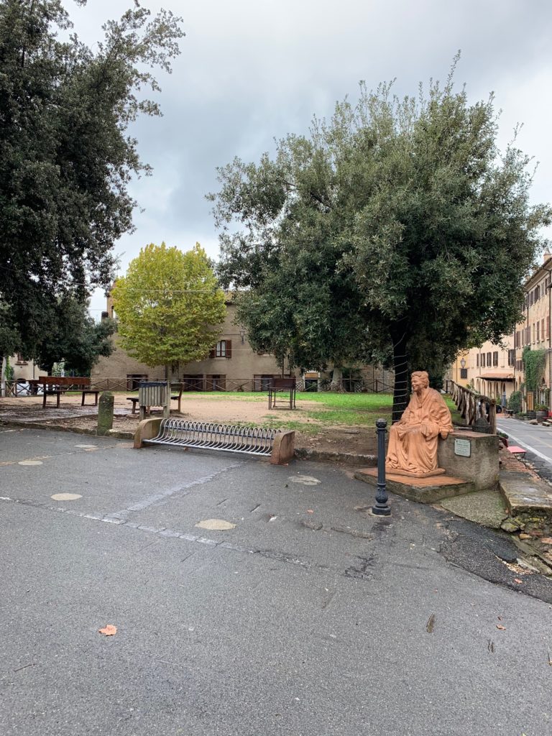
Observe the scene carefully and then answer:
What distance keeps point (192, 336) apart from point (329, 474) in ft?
100

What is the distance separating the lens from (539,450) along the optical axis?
54.9 ft

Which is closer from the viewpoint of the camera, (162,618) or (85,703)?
(85,703)

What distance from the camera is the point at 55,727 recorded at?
1.93m

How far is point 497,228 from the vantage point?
24.5 feet

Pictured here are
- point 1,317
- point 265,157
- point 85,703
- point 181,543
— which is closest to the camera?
point 85,703

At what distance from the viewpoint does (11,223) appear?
1033 cm

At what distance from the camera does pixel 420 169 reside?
7.66 meters

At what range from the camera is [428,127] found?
8.04 metres

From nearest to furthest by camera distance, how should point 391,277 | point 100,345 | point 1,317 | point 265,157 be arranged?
point 391,277 < point 265,157 < point 1,317 < point 100,345

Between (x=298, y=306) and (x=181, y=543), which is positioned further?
(x=298, y=306)

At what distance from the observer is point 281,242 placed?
9.67 metres

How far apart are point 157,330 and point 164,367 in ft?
17.1

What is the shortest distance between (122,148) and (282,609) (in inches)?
550

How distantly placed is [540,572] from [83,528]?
4.11m

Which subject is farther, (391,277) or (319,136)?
(319,136)

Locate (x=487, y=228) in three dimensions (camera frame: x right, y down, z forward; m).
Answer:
(3.45, -2.27, 7.50)

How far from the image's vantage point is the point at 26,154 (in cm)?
1054

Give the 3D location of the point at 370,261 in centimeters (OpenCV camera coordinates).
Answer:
(144, -163, 702)

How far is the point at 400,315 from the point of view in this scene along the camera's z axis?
28.3 feet

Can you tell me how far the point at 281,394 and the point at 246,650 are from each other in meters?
30.0

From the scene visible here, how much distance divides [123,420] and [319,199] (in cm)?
785

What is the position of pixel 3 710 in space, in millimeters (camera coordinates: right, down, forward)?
(-1190, 1499, 2012)
